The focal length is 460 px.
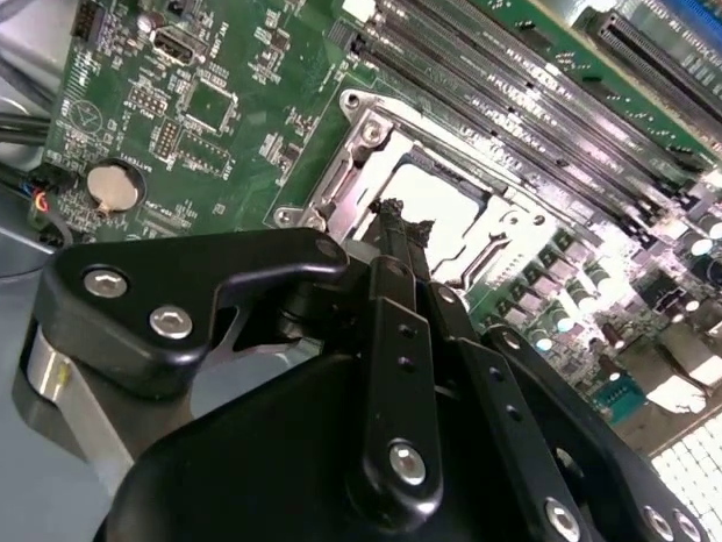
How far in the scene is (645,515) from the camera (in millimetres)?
77

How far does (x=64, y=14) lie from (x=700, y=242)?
27.0 cm

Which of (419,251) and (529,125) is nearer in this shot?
(419,251)

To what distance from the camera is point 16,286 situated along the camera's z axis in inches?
6.98

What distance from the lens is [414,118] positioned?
17.4cm

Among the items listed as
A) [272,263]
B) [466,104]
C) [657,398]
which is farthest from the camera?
[657,398]

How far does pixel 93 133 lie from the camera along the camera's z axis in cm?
17.9

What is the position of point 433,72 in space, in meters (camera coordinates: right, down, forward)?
(0.026, -0.071, 0.165)

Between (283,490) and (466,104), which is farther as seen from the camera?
(466,104)

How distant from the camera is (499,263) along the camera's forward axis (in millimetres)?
210

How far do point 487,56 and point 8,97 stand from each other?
19.2 cm

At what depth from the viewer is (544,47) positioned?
0.496 feet

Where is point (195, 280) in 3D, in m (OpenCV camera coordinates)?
(-0.029, 0.002, 0.082)

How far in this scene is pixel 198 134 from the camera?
0.179m

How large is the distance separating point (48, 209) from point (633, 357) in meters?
0.273

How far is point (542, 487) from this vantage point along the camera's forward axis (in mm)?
68

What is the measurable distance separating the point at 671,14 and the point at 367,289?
149 millimetres

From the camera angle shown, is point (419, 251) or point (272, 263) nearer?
point (272, 263)

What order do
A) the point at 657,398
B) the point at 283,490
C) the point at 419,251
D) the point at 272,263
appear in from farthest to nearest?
the point at 657,398 → the point at 419,251 → the point at 272,263 → the point at 283,490

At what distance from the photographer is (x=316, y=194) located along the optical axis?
0.187m

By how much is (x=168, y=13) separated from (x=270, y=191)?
72 mm

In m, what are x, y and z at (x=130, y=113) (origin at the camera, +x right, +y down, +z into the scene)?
(-0.088, -0.061, 0.175)
